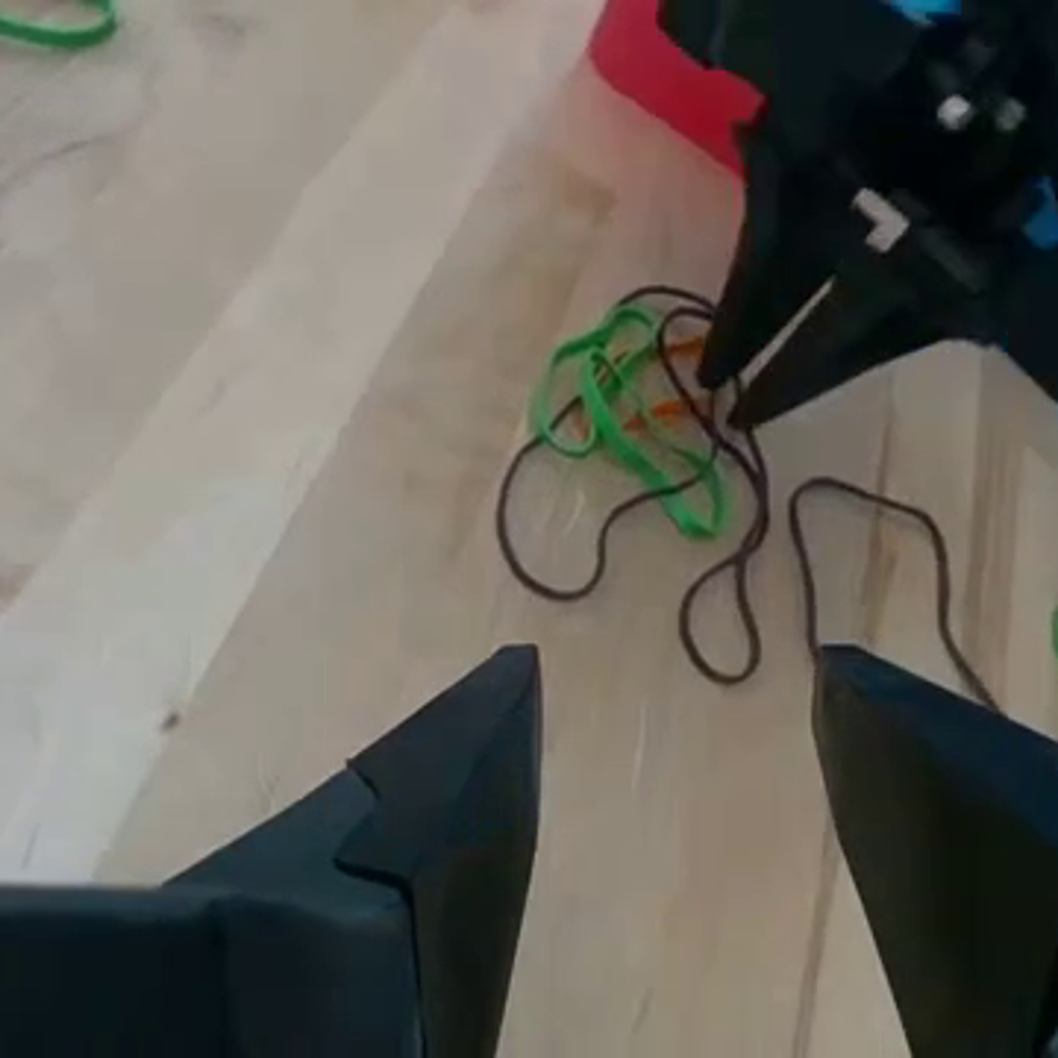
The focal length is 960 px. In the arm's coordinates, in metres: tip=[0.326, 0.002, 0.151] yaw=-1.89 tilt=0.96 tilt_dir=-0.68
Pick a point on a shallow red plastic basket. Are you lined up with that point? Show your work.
Shallow red plastic basket: at (706, 101)
Spot straight below the gripper: (347, 906)
Error right in the picture ≈ 0.098 m
Error up in the picture ≈ 0.320 m
Picture right, in the arm's axes = (cos(yaw), sin(yaw)) = (cos(-1.89), sin(-1.89)) = (-0.314, -0.949)
Picture up, in the arm's axes = (-sin(yaw), cos(yaw)) = (0.949, -0.314)
Move = error right * picture right + error up * picture up = 0.098 * (-0.314, -0.949) + 0.320 * (0.949, -0.314) = (0.273, -0.193) m
Goal = tip + move = (0.326, 0.002) + (0.273, -0.193) = (0.599, -0.191) m
Length of the move = sqrt(0.273^2 + (-0.193)^2) = 0.334 m
Lined up (within 0.02 m)? 0.334 >= 0.02, so no
